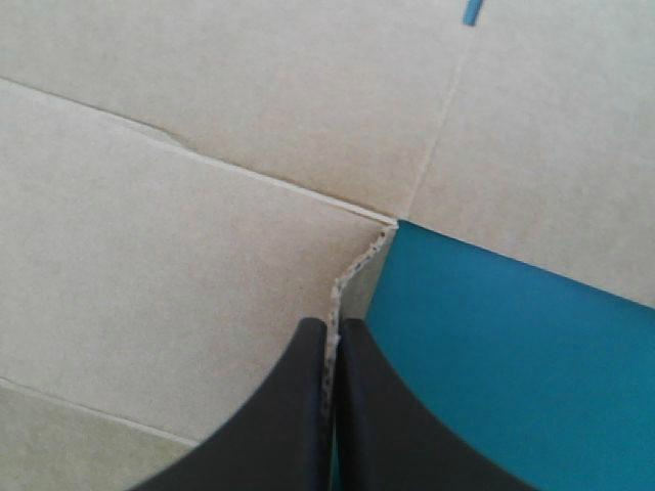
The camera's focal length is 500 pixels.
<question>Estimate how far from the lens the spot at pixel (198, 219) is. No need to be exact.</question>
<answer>17 centimetres</answer>
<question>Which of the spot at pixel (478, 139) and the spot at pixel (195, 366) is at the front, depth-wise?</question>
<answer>the spot at pixel (478, 139)</answer>
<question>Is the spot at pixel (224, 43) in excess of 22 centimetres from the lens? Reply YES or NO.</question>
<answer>NO</answer>
